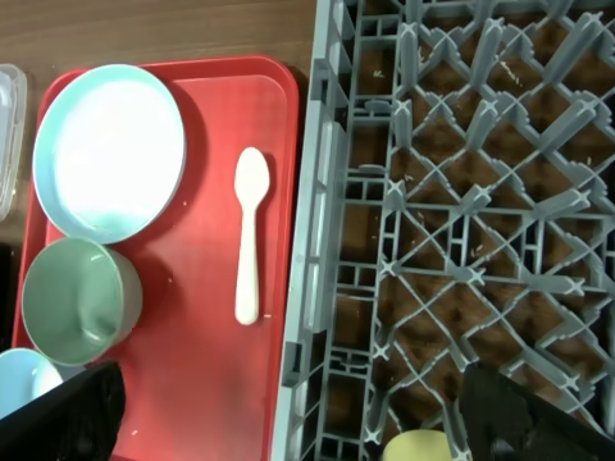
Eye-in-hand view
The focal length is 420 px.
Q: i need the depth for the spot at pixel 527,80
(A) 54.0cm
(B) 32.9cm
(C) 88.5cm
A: (B) 32.9cm
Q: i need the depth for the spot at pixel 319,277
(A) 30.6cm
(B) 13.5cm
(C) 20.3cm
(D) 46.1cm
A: (A) 30.6cm
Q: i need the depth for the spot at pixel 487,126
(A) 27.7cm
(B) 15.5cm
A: (A) 27.7cm
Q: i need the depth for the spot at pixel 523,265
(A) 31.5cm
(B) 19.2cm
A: (A) 31.5cm
